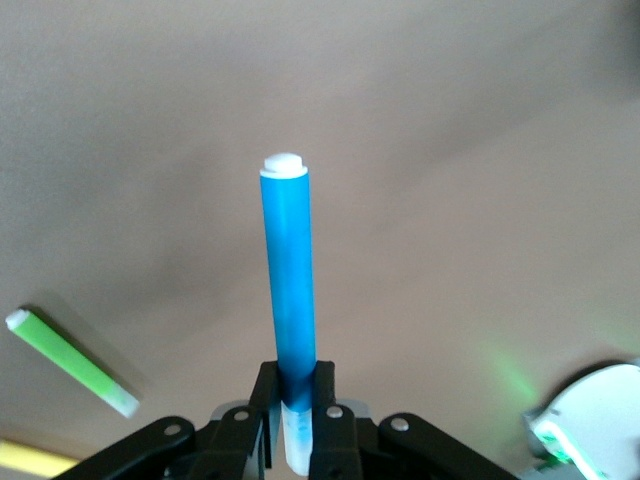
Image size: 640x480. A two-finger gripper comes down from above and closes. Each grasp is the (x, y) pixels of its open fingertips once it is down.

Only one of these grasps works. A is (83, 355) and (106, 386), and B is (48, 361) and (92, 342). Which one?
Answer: B

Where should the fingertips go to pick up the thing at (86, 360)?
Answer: [[47, 378], [111, 339]]

